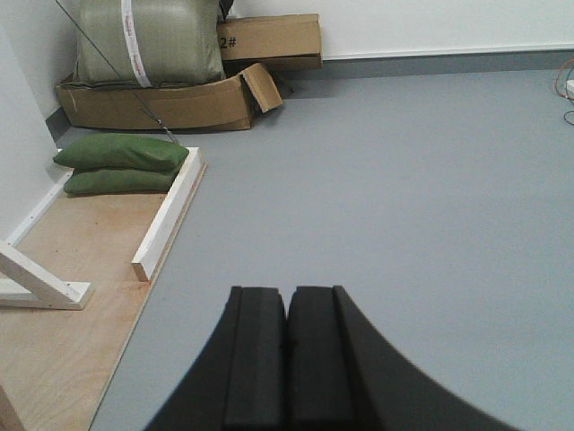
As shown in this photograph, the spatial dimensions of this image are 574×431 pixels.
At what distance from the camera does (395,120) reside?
81.07 inches

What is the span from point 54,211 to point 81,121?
27.63 inches

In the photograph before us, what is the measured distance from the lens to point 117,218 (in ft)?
5.319

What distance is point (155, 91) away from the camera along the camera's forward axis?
198.4 centimetres

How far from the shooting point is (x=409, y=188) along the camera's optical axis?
5.388ft

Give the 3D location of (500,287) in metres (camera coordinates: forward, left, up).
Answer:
(1.241, -0.592, -0.240)

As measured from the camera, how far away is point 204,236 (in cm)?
152.9

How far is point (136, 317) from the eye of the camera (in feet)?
4.131

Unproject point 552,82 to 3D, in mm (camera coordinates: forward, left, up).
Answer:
(2228, -1321, 592)

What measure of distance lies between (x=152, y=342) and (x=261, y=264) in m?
0.387

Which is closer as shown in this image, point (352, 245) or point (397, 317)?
point (397, 317)

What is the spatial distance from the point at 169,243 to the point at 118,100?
903 millimetres

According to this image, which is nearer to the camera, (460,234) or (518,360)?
(518,360)

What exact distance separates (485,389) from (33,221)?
1547mm

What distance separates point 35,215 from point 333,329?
1.796 meters

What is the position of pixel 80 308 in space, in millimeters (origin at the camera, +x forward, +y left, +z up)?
(1291, 591, -309)

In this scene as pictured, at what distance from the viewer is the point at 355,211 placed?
1.561 meters

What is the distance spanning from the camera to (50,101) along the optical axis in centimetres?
215.8

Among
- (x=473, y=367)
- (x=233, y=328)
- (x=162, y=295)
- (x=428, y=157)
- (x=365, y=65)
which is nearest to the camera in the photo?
(x=233, y=328)

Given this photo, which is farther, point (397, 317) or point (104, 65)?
point (104, 65)

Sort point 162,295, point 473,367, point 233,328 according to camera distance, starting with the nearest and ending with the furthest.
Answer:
1. point 233,328
2. point 473,367
3. point 162,295

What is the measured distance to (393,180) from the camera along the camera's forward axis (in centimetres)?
169.1

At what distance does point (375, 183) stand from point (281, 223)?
0.408 m
